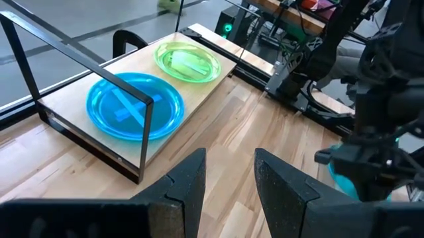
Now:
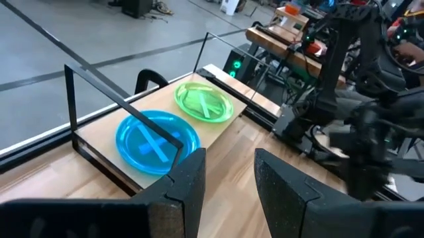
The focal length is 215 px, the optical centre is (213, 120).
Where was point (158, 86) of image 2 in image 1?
[136, 48]
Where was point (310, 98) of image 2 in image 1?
[304, 49]
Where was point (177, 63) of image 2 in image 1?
[165, 31]
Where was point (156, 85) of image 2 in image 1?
[135, 48]
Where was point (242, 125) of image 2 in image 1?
[233, 86]
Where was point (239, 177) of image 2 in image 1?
[231, 139]
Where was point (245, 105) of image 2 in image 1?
[234, 64]
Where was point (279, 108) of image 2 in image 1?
[272, 66]
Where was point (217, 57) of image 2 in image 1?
[207, 20]
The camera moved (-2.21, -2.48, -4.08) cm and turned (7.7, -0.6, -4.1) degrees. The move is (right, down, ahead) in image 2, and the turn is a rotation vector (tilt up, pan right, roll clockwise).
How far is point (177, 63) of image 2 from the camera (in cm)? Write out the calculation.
In image 1: (165, 31)
Lens distortion: small
With the camera's turn undone = (165, 31) rotated by (-7.7, 0.6, 4.1) degrees = (175, 60)
Parallax in y = 60 - 63 = -3 px, too small to triangulate
Estimated depth ~ 258.8 cm
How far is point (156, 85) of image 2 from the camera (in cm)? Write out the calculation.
In image 1: (135, 48)
Lens distortion: small
With the camera's turn undone = (135, 48) rotated by (-7.7, 0.6, 4.1) degrees = (144, 74)
Parallax in x = 144 - 156 = -12 px
Pixels from centre = 144 - 213 = -69 px
Depth = (focal length * move right - pixels from centre * move ahead) / parallax = (215 * (-2.21) - (-69) * (-4.08)) / (-12) = (-475.15 - 281.52) / (-12) = -756.67 / (-12) = 63.1 cm
